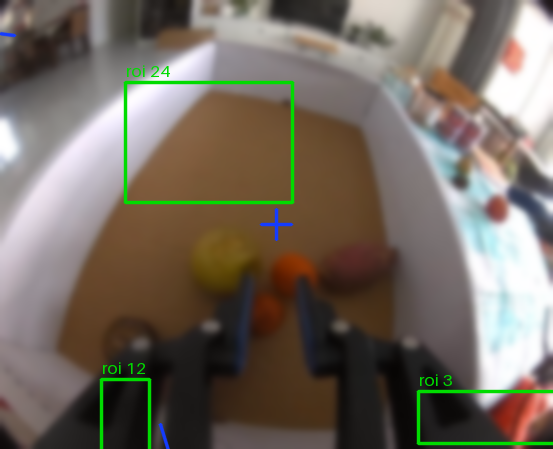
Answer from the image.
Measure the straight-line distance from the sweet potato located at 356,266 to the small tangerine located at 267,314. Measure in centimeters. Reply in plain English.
The distance separating the sweet potato located at 356,266 and the small tangerine located at 267,314 is roughly 7.8 cm.

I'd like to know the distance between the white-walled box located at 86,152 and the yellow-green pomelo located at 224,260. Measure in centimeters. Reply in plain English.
The yellow-green pomelo located at 224,260 lies at a distance from the white-walled box located at 86,152 of about 13.5 cm.

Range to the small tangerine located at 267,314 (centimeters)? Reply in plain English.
From the look of it, the small tangerine located at 267,314 is 14.3 cm from the camera.

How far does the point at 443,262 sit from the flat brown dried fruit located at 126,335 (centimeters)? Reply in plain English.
From the flat brown dried fruit located at 126,335 to the point at 443,262 it is 23.1 cm.

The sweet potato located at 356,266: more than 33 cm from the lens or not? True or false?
False.

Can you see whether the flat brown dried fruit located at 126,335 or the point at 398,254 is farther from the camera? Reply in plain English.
In terms of distance to the camera, between the flat brown dried fruit located at 126,335 and the point at 398,254 the larger belongs to the point at 398,254.

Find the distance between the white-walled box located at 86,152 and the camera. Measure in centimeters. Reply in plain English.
The white-walled box located at 86,152 is at a depth of 12.6 cm.

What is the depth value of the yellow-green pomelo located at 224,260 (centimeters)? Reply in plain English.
The photo places the yellow-green pomelo located at 224,260 at a depth of 14.2 cm.

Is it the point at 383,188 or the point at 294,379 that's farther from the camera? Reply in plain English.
As for the point at 383,188 and the point at 294,379, the farther away is the point at 383,188.

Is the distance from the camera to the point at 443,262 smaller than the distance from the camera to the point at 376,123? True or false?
True.

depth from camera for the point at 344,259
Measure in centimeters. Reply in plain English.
The distance from the camera to the point at 344,259 is 17.4 cm.

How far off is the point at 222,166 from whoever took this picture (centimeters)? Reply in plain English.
The camera depth at the point at 222,166 is 24.5 cm.

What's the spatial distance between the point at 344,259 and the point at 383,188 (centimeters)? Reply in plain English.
Going straight from the point at 344,259 to the point at 383,188 covers 14.8 cm.

